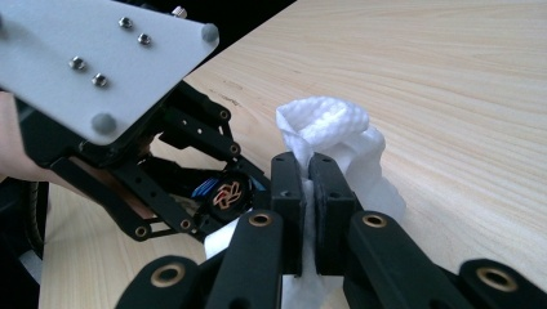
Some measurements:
| real distance the spot at pixel column 239, row 274 to the spot at pixel column 488, row 182 | 0.175 m |
| real distance the spot at pixel column 69, row 115 to the spot at pixel column 489, row 218 | 0.197 m |
| real distance the spot at pixel column 155, row 243 to the spot at pixel column 72, row 108 | 0.180 m |
| depth to the spot at pixel column 222, row 159 | 0.178 m |
| depth to the spot at pixel column 488, row 182 | 0.164 m |
| the spot at pixel column 489, row 218-the spot at pixel column 155, row 243 closer to camera | the spot at pixel column 489, row 218 |
| measured depth of the spot at pixel column 69, row 115 | 0.084 m |
